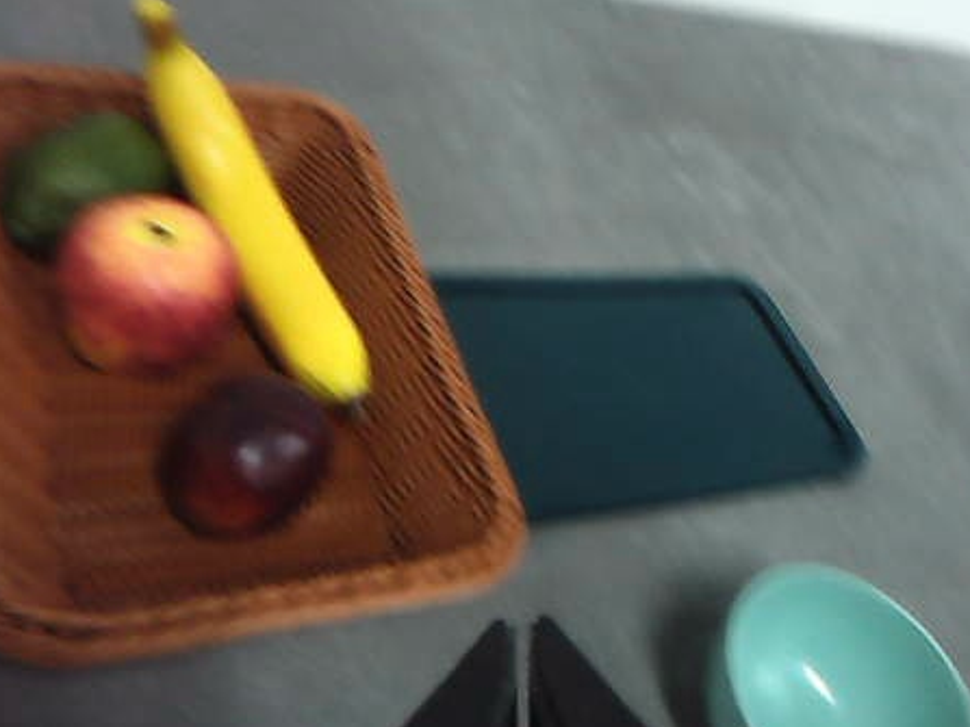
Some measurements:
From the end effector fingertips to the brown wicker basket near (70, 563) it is twelve inches.
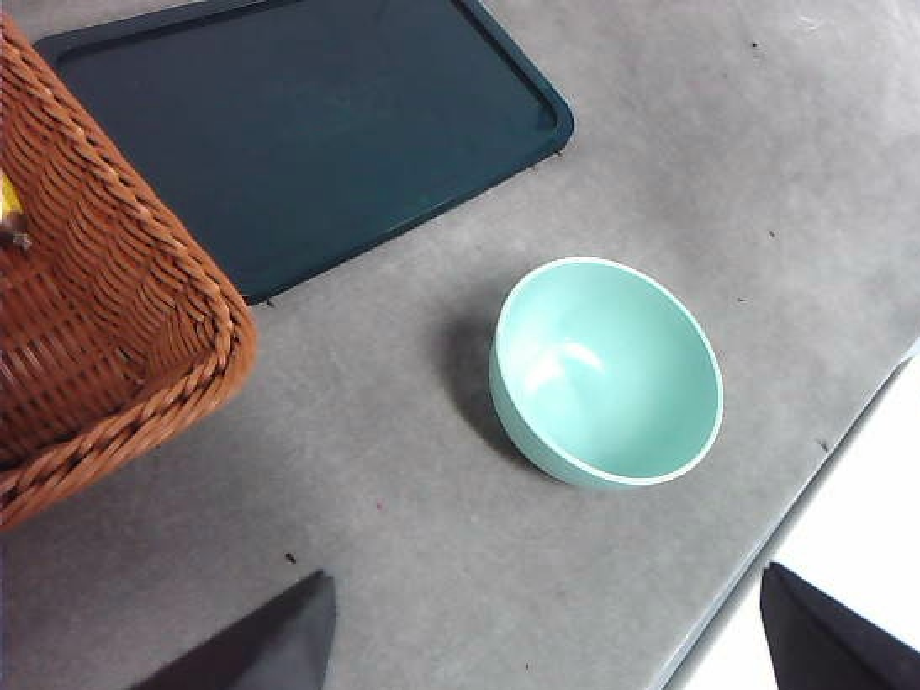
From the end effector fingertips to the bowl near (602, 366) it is twelve inches.
